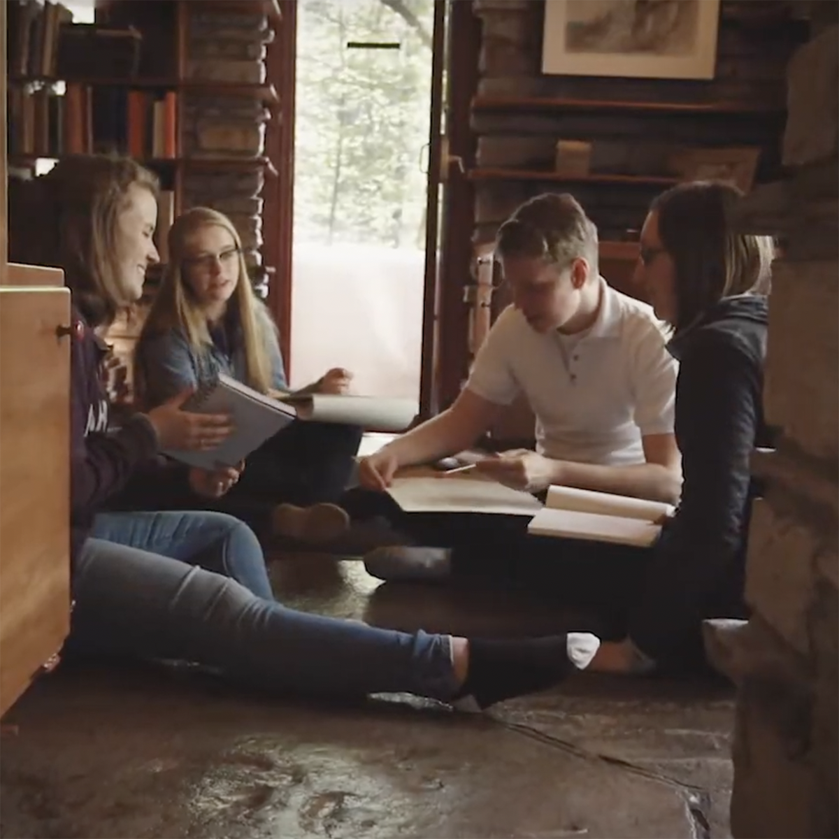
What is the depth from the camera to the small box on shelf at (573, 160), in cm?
404.7
